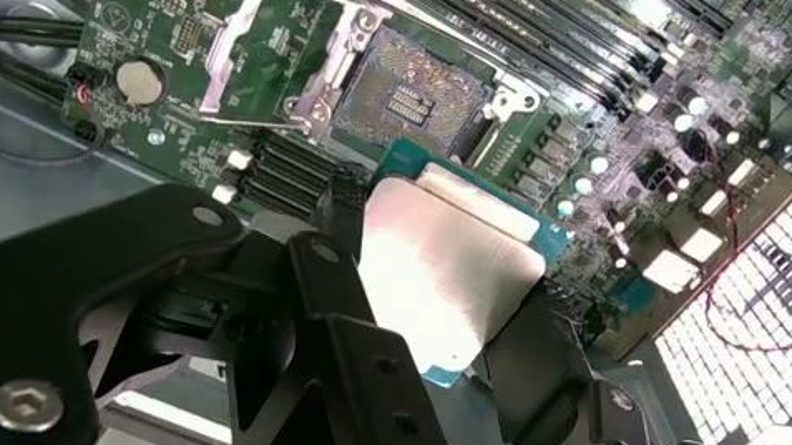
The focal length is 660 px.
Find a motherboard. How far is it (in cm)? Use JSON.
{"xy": [596, 58], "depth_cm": 29.0}
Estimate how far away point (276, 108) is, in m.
0.31
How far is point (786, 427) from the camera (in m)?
0.23
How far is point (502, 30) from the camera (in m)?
0.28
